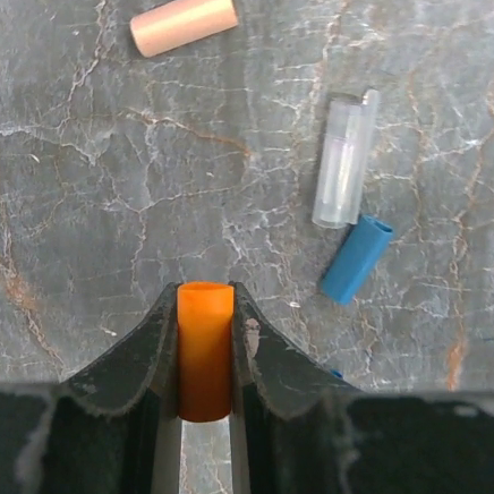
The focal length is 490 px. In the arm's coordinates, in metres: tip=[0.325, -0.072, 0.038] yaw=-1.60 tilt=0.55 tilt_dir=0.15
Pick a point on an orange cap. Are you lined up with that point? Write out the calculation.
Orange cap: at (205, 356)
Spot straight below the gripper: (215, 256)
Offset right in the picture ~ 0.005 m (measured parallel to the ground, though from here the point appears left of the landing spot)
Offset up in the picture ~ 0.005 m (measured parallel to the ground, though from here the point appears below the landing spot)
Picture right, in the arm's axes = (cos(yaw), sin(yaw)) = (cos(-1.60), sin(-1.60)) = (-0.029, -1.000)
Picture up, in the arm's axes = (-sin(yaw), cos(yaw)) = (1.000, -0.029)
Move = offset right * picture right + offset up * picture up = 0.005 * (-0.029, -1.000) + 0.005 * (1.000, -0.029) = (0.005, -0.005) m
Goal = tip + move = (0.325, -0.072) + (0.005, -0.005) = (0.330, -0.077) m
Length of the move = sqrt(0.005**2 + (-0.005)**2) = 0.007 m
Lined up (within 0.02 m)? 0.007 < 0.02, so yes
